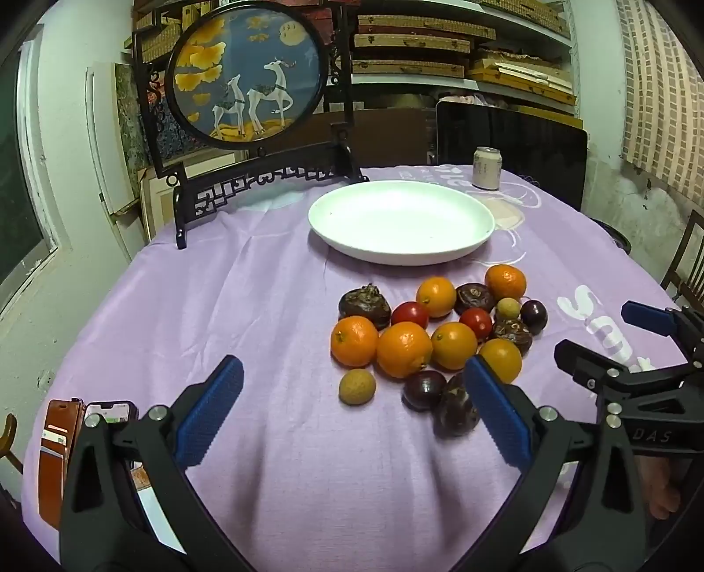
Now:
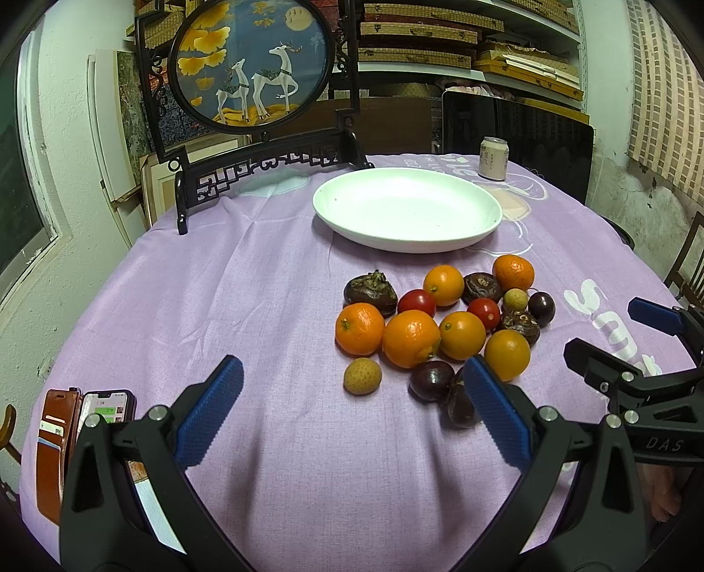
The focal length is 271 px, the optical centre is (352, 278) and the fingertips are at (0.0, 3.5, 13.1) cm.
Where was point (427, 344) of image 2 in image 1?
[420, 354]
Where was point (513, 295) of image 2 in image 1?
[505, 304]
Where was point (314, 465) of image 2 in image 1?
[311, 473]
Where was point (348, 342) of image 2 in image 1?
[343, 353]
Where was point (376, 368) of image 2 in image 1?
[370, 379]
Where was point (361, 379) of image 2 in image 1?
[356, 389]
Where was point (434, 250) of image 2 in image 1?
[427, 262]
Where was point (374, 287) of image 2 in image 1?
[368, 300]
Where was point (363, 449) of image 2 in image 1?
[358, 457]
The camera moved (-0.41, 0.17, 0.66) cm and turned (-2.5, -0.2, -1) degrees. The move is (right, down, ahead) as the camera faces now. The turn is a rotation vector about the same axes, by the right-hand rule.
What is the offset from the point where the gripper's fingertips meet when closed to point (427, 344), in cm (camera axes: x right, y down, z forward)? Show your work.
Same point in image 1: (420, 354)
Lens distortion: small
With the camera's turn undone = (420, 354) rotated by (2.5, 0.2, 1) degrees = (419, 343)
Shift in x = 419 − 427 = -8 px, too small to triangulate
Depth ≈ 16.9 cm
Right of the camera ≈ 5.0 cm
Down from the camera ≈ 4.3 cm
Offset = (right, down, depth) − fingertips = (5.0, 4.3, 16.9) − (0.0, 3.5, 13.1) = (5.0, 0.8, 3.8) cm
If I closed now, would that point be between the fingertips? no
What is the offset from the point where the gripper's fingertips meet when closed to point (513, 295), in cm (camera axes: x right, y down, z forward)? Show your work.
Same point in image 1: (505, 304)
Lens distortion: too large to triangulate
Depth ≈ 21.4 cm
Right of the camera ≈ 14.6 cm
Down from the camera ≈ 1.6 cm
Offset = (right, down, depth) − fingertips = (14.6, 1.6, 21.4) − (0.0, 3.5, 13.1) = (14.6, -1.9, 8.3) cm
If I closed now, would that point be between the fingertips? no
